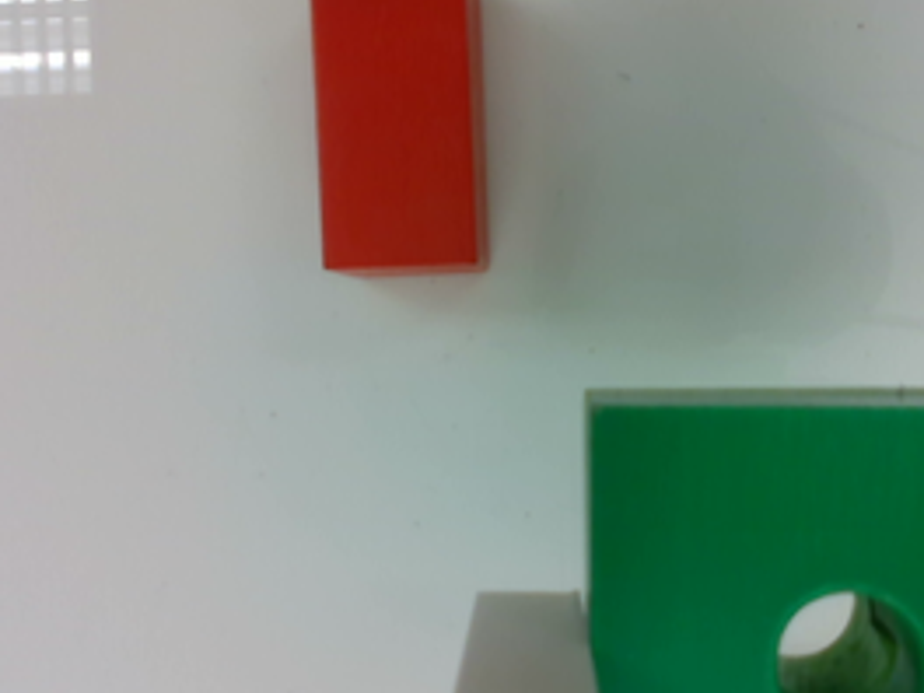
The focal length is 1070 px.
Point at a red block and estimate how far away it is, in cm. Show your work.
Position in the image: (393, 1)
Edges: (320, 108), (481, 101)
Apparent span = sqrt((481 - 320)^2 + (108 - 101)^2) = 161 px
True span: about 2.9 cm
Depth = focal length * true span / apparent span = 1070 * 2.9 / 161 = 19.3 cm
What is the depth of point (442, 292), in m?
0.224
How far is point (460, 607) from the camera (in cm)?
22.7
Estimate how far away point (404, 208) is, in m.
0.196
